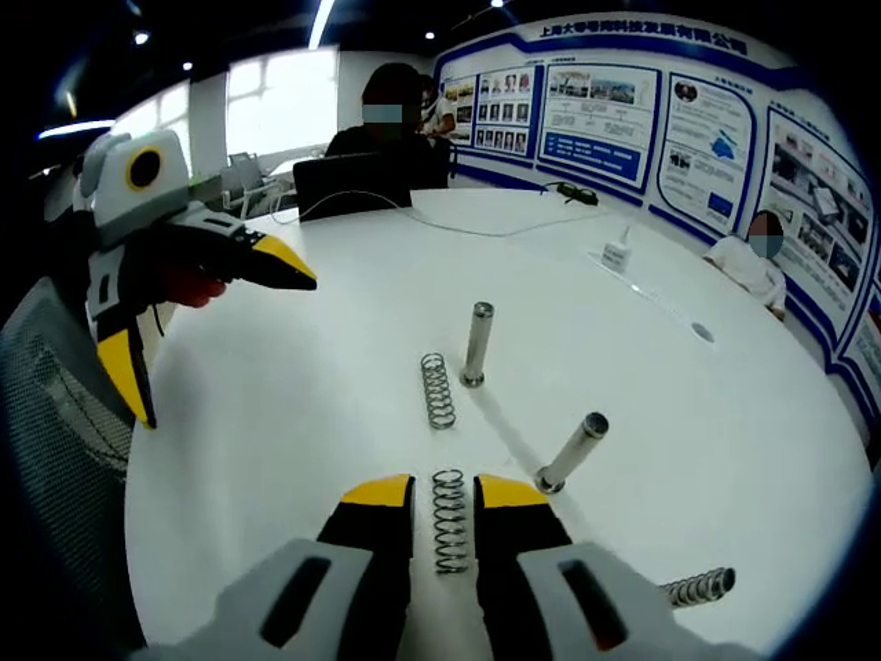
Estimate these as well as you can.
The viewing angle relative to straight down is 52°.
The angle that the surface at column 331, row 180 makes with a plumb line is 18°.
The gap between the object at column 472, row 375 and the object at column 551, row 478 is 0.07 m.
